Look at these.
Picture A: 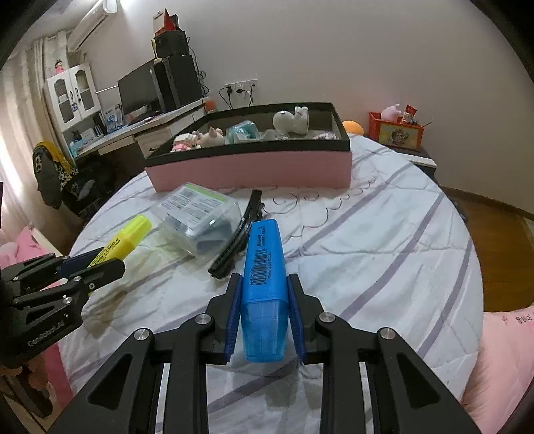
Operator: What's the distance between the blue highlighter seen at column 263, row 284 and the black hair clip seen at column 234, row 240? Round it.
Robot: 0.07 m
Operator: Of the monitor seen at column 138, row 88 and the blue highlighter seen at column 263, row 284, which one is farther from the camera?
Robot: The monitor
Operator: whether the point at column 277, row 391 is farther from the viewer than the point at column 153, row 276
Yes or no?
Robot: No
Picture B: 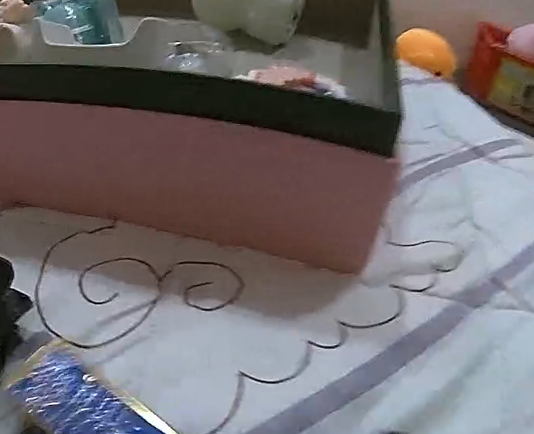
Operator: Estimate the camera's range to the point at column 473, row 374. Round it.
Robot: 0.13 m
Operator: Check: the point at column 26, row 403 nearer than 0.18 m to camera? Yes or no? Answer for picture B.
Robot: Yes
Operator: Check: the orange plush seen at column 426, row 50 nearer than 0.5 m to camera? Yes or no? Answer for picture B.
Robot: No
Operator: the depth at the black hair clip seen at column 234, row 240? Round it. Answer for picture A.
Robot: 0.17 m
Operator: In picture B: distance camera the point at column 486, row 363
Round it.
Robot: 0.13 m
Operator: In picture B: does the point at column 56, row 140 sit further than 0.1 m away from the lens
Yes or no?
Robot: Yes
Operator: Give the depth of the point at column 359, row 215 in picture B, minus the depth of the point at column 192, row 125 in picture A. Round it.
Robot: -0.22 m
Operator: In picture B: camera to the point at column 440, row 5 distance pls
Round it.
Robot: 1.11 m
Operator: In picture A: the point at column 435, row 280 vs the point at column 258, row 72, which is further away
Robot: The point at column 258, row 72
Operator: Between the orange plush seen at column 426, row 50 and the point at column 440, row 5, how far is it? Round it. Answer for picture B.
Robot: 0.30 m
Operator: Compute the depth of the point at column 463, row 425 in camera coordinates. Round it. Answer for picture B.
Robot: 0.11 m
